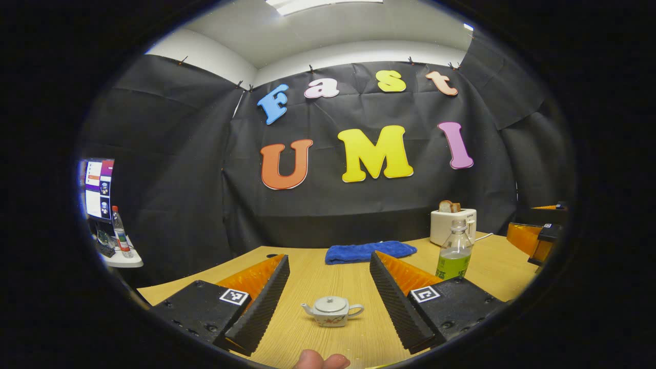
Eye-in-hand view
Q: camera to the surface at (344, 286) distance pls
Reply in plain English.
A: 33.8 cm from the camera.
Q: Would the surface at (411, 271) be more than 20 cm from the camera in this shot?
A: No.
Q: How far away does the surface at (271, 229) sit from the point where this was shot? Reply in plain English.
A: The camera is 76.8 cm from the surface at (271, 229).
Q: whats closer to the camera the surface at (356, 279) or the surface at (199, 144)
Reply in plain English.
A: That would be the surface at (356, 279).
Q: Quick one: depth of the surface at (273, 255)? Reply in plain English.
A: I'd estimate 59.6 cm.
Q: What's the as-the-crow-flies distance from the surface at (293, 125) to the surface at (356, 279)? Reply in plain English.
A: Looks like 88.5 cm.
